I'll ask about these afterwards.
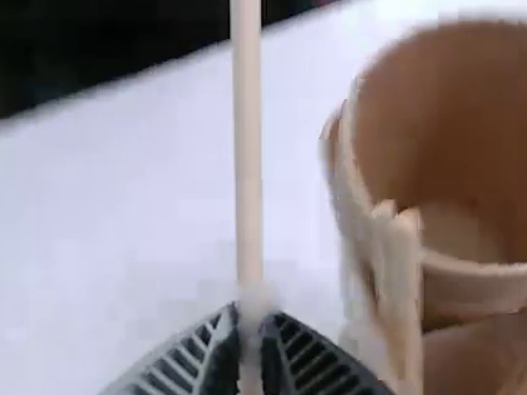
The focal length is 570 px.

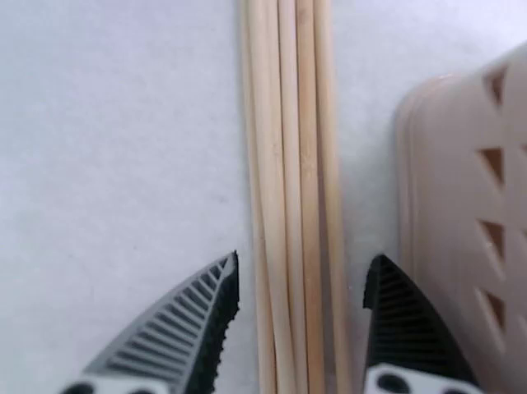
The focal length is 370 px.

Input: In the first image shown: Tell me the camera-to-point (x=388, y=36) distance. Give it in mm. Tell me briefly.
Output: About 417 mm.
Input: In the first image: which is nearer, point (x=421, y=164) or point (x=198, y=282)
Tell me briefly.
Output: Point (x=421, y=164) is closest.
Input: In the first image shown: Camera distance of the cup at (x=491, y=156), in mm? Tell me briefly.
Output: Its depth is about 191 mm.
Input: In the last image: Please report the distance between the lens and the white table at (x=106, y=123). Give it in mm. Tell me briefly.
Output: 134 mm or so.
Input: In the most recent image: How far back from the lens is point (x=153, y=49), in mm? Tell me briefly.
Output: 131 mm.
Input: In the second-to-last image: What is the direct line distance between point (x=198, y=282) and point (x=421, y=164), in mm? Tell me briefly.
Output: ~177 mm
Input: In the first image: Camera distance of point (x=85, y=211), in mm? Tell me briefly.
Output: About 379 mm.
